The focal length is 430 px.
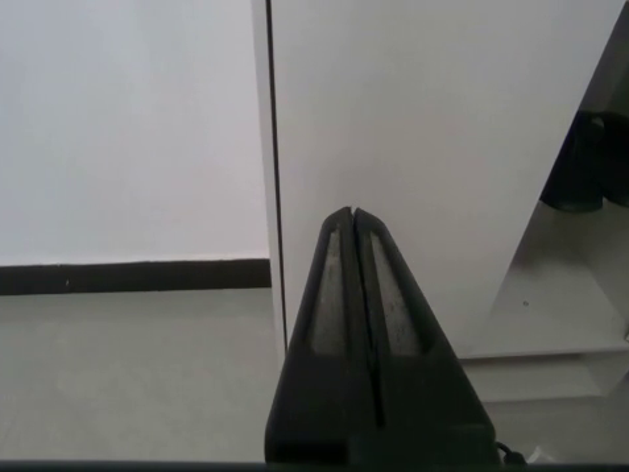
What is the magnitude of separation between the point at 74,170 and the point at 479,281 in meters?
0.672

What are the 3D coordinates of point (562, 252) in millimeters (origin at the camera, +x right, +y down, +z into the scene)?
(470, 31, 808)

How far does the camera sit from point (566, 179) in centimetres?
53.8

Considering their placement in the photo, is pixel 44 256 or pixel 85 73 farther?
pixel 44 256

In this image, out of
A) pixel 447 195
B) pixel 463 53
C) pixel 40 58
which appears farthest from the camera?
pixel 40 58

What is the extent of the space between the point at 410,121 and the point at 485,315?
315 millimetres

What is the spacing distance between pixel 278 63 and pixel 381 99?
0.088 metres

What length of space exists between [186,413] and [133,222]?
362 mm

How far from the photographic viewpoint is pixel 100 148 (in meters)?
0.717

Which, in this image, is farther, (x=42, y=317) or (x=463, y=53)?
(x=42, y=317)

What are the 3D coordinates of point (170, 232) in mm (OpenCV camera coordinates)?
(-278, -6, 836)

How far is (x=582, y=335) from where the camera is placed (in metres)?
0.675

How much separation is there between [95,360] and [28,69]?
0.503 metres

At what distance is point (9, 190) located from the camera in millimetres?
757

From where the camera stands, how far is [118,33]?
0.607 m

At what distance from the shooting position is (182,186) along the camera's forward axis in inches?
30.40

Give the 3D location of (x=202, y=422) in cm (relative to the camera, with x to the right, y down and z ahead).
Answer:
(-18.7, 31.2, 71.6)

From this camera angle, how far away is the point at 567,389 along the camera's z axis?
2.442 feet

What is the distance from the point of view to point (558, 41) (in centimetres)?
33.5

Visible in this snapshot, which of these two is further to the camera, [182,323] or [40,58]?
[182,323]

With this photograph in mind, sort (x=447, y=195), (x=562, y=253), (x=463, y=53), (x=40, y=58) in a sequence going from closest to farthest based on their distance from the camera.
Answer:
(x=463, y=53) → (x=447, y=195) → (x=40, y=58) → (x=562, y=253)

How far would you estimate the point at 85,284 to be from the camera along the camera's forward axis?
89.0cm

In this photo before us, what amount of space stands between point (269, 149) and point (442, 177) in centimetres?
16.7
